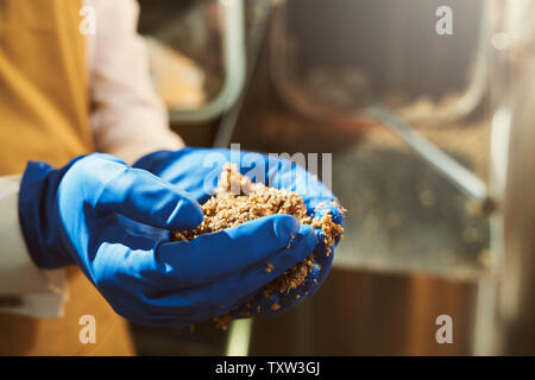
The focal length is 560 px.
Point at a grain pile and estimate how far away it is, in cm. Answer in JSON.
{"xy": [253, 207], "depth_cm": 45.0}
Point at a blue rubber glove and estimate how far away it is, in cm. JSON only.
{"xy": [140, 246], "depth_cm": 42.1}
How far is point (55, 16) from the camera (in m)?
0.581
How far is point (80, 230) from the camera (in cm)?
44.6
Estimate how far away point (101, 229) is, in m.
0.443
